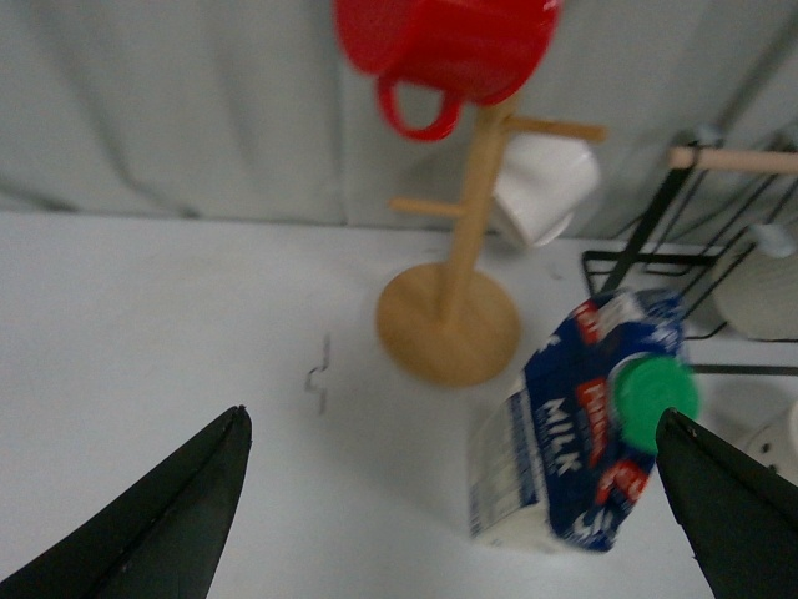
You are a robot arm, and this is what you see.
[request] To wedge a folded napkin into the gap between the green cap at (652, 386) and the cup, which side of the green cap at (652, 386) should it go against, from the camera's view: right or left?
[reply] left
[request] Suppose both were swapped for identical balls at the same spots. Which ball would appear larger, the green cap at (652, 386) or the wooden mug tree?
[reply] the green cap
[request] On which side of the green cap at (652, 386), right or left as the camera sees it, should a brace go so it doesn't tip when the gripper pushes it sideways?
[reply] right
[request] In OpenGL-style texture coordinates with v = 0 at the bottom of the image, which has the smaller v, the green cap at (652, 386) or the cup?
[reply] the green cap
